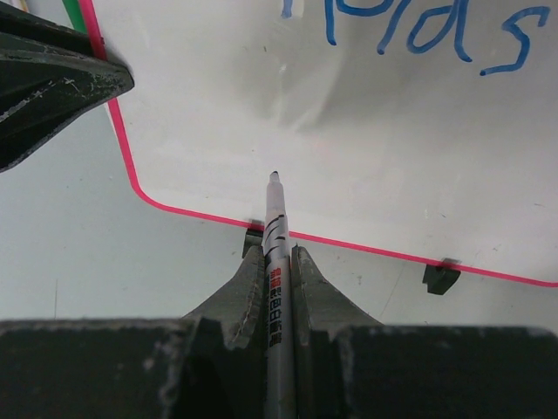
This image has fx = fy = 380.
Which is nearer to the camera, would you say: point x=523, y=96 or point x=544, y=255?
A. point x=544, y=255
B. point x=523, y=96
B. point x=523, y=96
How far is it from point x=523, y=96 over to point x=143, y=197?
A. 122 mm
B. 243 mm
C. 485 mm
B. 243 mm
Need the camera-distance difference: point x=143, y=197 minus point x=64, y=117.
A. 63 mm
B. 94 mm
B. 94 mm
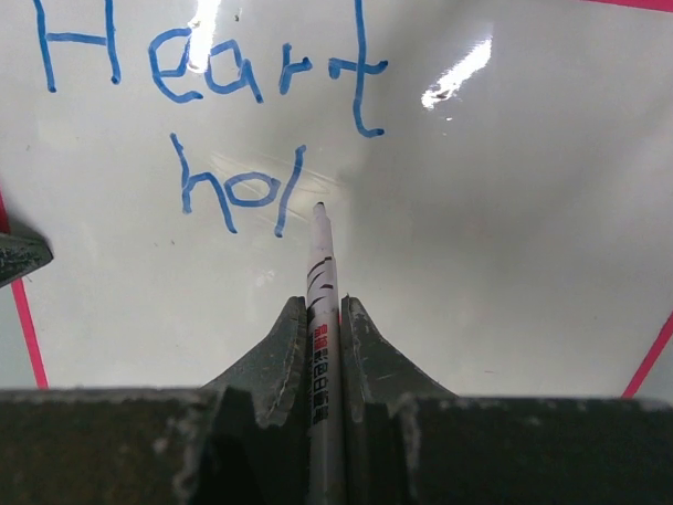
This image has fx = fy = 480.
Which is nearer to the camera, would you say: point x=315, y=326 or point x=43, y=86?
A. point x=315, y=326
B. point x=43, y=86
A. point x=315, y=326
How far is it from point x=52, y=127 over to point x=647, y=108?
A. 25 mm
B. 55 mm
C. 253 mm
D. 118 mm
C. 253 mm
Need the camera-distance difference: point x=474, y=356 minus point x=647, y=108.
A. 67 mm
B. 33 mm
A. 67 mm
